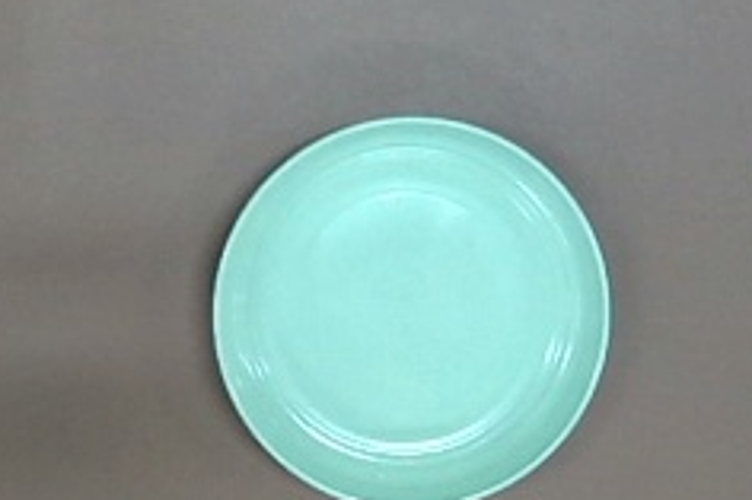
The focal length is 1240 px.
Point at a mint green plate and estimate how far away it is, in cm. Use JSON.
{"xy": [409, 288], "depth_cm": 63.4}
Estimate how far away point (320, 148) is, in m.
0.613
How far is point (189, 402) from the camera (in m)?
0.639
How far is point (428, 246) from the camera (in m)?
0.633
